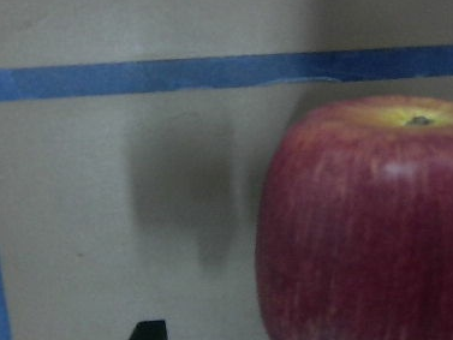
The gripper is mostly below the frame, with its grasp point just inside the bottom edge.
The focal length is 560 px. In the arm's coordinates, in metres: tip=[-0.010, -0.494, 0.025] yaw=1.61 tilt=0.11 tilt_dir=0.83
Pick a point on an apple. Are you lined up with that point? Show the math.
Apple: at (403, 236)
Where the gripper would land: (333, 330)
Error right in the image ~ 0.012 m
Error up in the image ~ 0.040 m
Image right, in the arm's axes = (cos(yaw), sin(yaw)) = (cos(1.61), sin(1.61)) = (-0.039, 0.999)
Image up, in the arm's axes = (-sin(yaw), cos(yaw)) = (-0.999, -0.039)
Move = error right * image right + error up * image up = 0.012 * (-0.039, 0.999) + 0.040 * (-0.999, -0.039) = (-0.040, 0.010) m
New position = tip + move = (-0.010, -0.494) + (-0.040, 0.010) = (-0.050, -0.484) m
Length of the move = sqrt((-0.040)**2 + 0.010**2) = 0.041 m
Lined up (within 0.02 m)? 0.041 >= 0.02, so no
